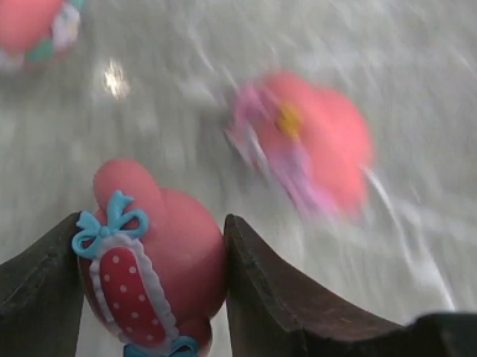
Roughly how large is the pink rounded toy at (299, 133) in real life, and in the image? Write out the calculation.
Actual size: about 5.6 cm
Edge pixels: (246, 85), (366, 192)
Size in the image = sqrt((366 - 246)^2 + (192 - 85)^2) = 161 px
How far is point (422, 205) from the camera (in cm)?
24.3
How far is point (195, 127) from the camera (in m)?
0.20
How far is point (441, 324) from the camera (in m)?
0.03
